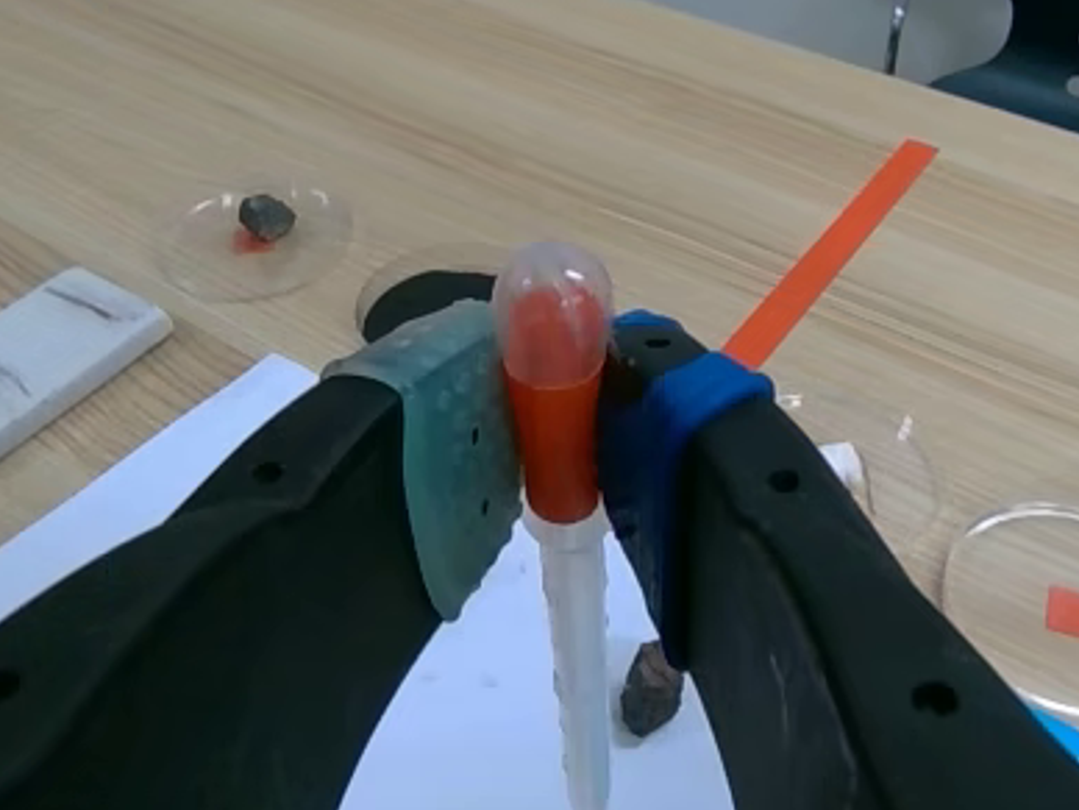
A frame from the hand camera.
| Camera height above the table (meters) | 0.330 |
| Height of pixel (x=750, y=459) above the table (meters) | 0.262 |
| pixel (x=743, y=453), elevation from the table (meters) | 0.262 |
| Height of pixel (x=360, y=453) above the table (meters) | 0.262 |
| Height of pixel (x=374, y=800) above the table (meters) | 0.000 |
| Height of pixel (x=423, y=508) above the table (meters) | 0.251 |
